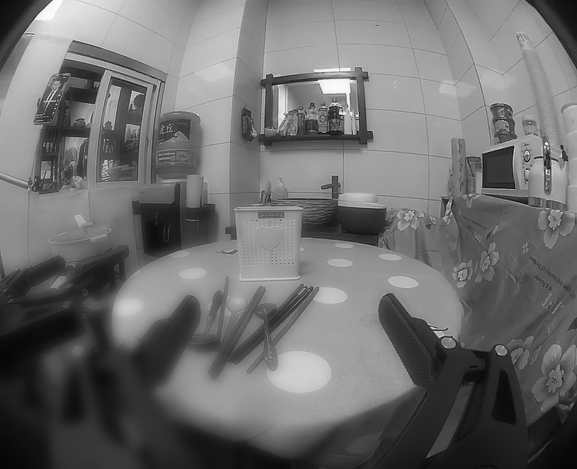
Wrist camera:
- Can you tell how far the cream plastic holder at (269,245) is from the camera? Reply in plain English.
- About 45.5 centimetres from the camera.
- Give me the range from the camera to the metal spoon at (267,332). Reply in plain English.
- It's about 27.6 centimetres away.
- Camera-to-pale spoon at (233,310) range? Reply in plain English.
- Close to 33.2 centimetres.
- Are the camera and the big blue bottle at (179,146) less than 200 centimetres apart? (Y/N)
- Y.
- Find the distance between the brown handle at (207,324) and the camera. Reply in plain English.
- I'd say 29.2 centimetres.
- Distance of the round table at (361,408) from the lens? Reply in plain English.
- The depth is 15.1 centimetres.
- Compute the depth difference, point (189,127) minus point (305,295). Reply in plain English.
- I'd say 64.0 centimetres.
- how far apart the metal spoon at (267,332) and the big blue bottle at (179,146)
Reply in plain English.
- ~110.6 centimetres
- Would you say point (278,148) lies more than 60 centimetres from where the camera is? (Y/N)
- Y.
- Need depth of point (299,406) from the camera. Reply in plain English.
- That's 16.0 centimetres.
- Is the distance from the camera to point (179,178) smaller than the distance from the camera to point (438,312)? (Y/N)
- N.
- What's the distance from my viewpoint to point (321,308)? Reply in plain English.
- Its depth is about 35.3 centimetres.
